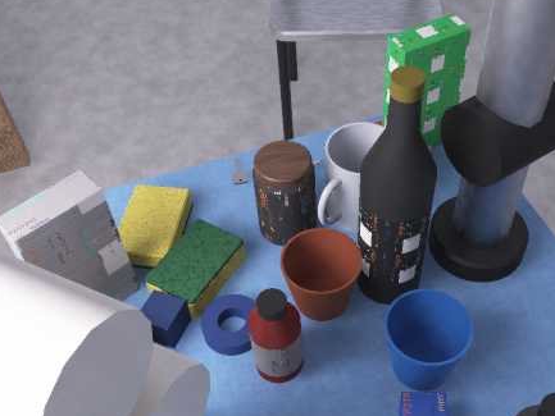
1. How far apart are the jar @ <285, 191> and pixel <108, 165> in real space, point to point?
about 4.7 ft
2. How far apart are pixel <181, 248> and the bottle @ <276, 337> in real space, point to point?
about 0.7 ft
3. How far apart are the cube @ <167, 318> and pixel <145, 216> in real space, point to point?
about 0.5 ft
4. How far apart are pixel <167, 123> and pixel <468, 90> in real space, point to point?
about 3.2 ft
